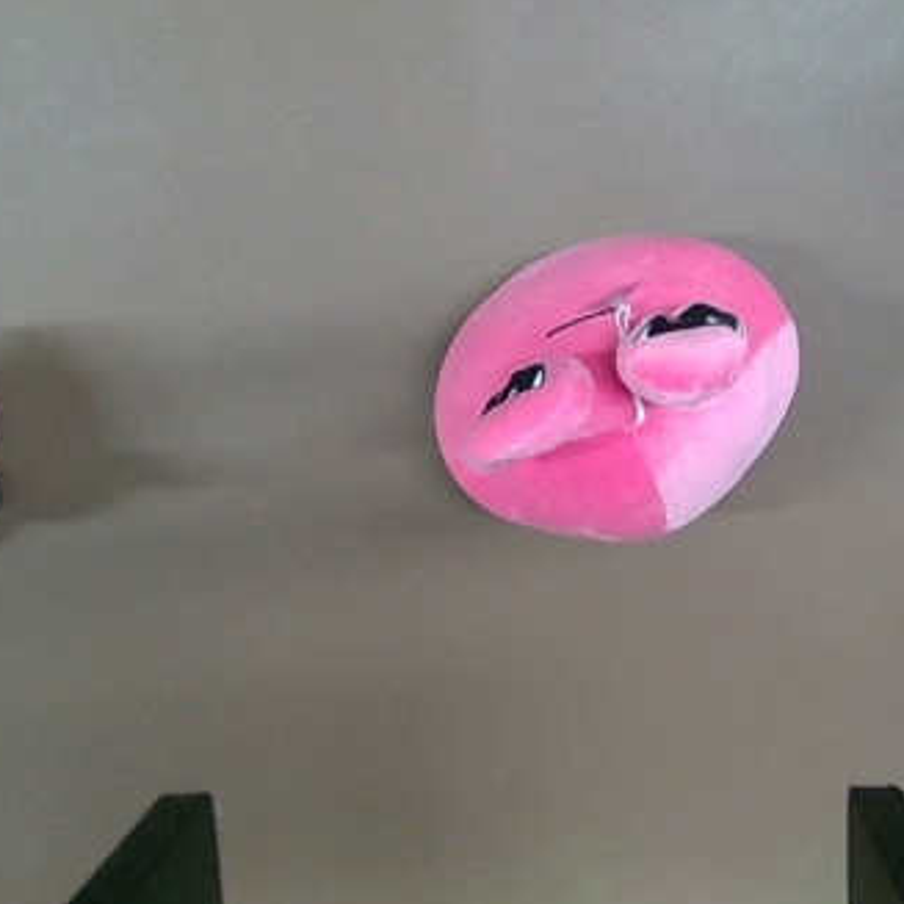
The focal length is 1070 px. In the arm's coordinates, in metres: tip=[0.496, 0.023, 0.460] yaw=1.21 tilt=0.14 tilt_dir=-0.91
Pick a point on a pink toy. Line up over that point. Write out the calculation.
Pink toy: at (615, 388)
Where the gripper would land: (623, 395)
Gap right in the picture ~ -0.004 m
Gap up in the picture ~ 0.003 m
Picture right, in the arm's axes = (cos(yaw), sin(yaw)) = (cos(1.21), sin(1.21)) = (0.353, 0.936)
Picture up, in the arm's axes = (-sin(yaw), cos(yaw)) = (-0.936, 0.353)
Move = gap right * picture right + gap up * picture up = -0.004 * (0.353, 0.936) + 0.003 * (-0.936, 0.353) = (-0.004, -0.003) m
New position = tip + move = (0.496, 0.023) + (-0.004, -0.003) = (0.492, 0.020) m
Distance to move = sqrt((-0.004)**2 + (-0.003)**2) = 0.005 m
Lined up already (within 0.02 m)? 0.005 < 0.02, so yes
